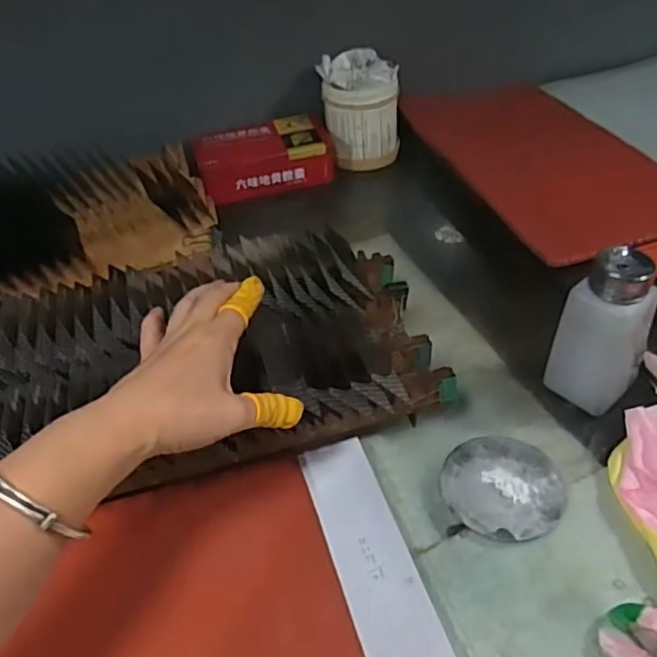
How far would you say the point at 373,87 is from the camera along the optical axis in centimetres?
76.6

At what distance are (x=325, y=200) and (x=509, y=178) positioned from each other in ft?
0.83

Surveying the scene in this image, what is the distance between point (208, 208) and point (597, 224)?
392 mm

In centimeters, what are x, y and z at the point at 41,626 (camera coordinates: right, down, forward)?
(-17.3, 17.9, 37.7)

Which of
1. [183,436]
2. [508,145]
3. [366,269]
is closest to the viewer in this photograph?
[183,436]

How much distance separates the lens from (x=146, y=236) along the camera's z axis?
632 mm

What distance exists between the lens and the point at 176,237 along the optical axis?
651 mm

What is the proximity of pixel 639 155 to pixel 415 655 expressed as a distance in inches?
23.57

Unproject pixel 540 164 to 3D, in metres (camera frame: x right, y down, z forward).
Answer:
(0.247, -0.191, 0.729)

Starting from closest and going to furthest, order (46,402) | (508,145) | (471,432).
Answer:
(46,402) → (471,432) → (508,145)

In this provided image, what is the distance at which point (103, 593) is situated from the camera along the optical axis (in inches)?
15.53

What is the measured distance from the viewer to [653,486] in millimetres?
424

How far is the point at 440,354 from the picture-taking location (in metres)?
0.57

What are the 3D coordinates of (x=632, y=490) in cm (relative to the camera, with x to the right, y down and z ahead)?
(21.0, 11.2, 43.0)

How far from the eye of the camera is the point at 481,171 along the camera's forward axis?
2.400ft

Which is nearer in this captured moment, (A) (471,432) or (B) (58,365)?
(B) (58,365)

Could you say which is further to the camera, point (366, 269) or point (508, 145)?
point (508, 145)

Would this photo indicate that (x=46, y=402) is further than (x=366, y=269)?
No

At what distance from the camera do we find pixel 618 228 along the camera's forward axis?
2.017 feet

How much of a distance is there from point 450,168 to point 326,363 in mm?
387

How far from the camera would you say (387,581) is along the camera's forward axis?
0.40 meters

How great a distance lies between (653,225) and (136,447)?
54.4 centimetres

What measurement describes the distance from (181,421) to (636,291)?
31.3 centimetres
